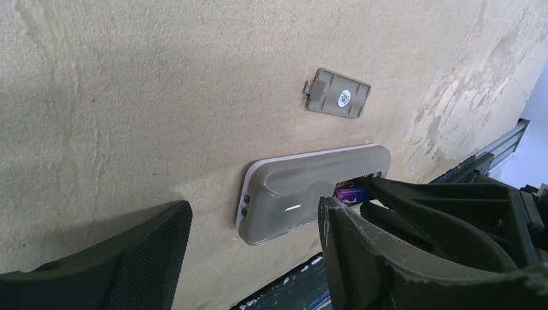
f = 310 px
Point (86,269) is how far from the camera? Answer in a sentence.

In camera coordinates, point (86,269) has a depth of 7.0 cm.

What's the depth of point (103,112) in this frame? Answer in a sentence.

The camera is separated from point (103,112) by 10.9 cm.

Compute the depth of point (193,300) in camera coordinates. Answer in a sentence.

The depth of point (193,300) is 18.4 cm.

Depth to point (336,280), please. Answer in a sentence.

The range from the camera to point (336,280) is 13.2 cm.

